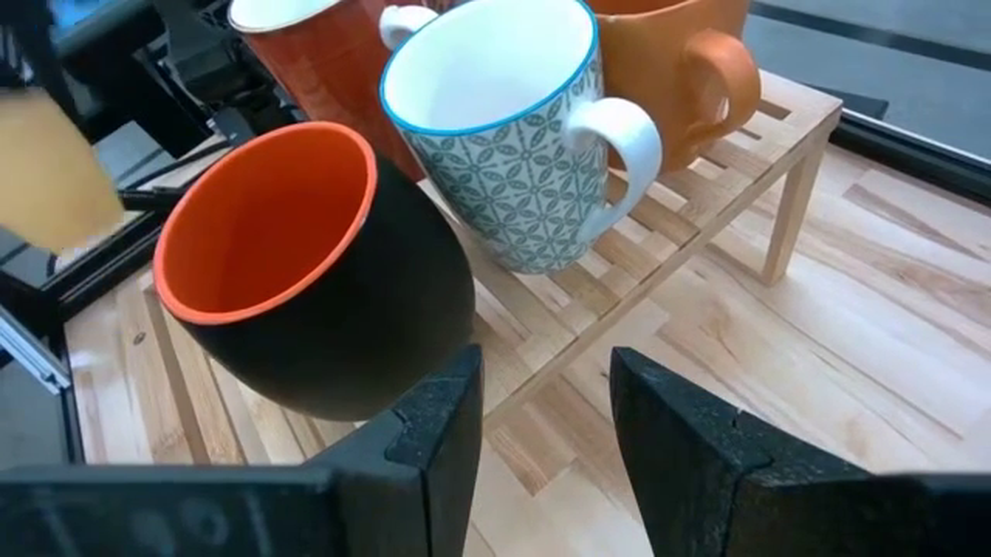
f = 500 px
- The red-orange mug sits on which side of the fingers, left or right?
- Left
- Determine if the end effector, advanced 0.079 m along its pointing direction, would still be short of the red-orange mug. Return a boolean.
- True
